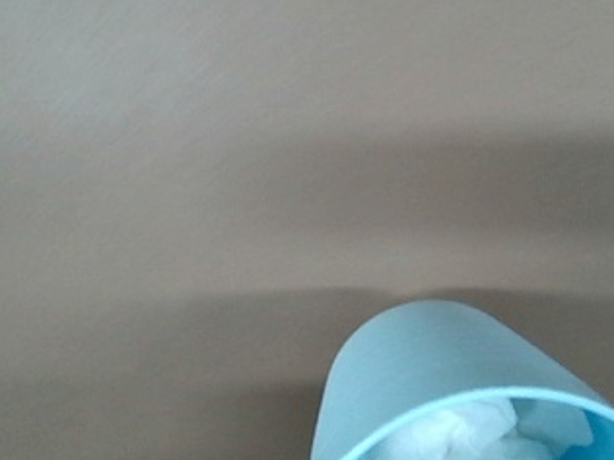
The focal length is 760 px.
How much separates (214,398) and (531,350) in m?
0.104

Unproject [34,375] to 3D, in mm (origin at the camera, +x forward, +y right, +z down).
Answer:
(242, -86, 46)

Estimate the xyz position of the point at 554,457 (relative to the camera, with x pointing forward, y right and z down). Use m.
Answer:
(0.187, 0.063, 0.058)

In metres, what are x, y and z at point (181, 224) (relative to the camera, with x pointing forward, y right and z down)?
(0.232, -0.038, -0.002)

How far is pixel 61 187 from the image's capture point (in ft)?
0.762

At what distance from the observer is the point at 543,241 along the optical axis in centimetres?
22.7

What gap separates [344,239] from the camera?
230 mm

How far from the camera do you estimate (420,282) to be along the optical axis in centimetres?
23.1

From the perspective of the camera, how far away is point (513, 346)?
7.13 inches

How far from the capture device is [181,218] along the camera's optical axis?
232 millimetres

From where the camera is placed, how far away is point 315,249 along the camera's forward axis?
0.758 ft

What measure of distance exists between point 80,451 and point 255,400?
59 millimetres

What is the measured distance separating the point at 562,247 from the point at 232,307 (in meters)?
0.104

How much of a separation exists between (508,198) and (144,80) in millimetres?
114

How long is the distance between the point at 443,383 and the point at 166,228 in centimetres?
11.9

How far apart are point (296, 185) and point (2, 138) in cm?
8.9

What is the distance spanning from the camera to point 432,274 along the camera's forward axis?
0.230 m

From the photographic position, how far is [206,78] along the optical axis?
0.739ft
